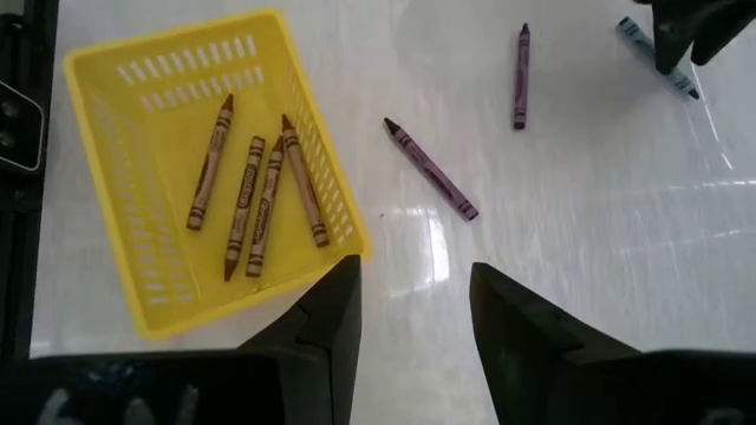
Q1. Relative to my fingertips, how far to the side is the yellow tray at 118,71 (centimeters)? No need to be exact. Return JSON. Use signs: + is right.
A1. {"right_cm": -16}

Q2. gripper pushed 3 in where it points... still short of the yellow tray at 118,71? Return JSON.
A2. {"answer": true}

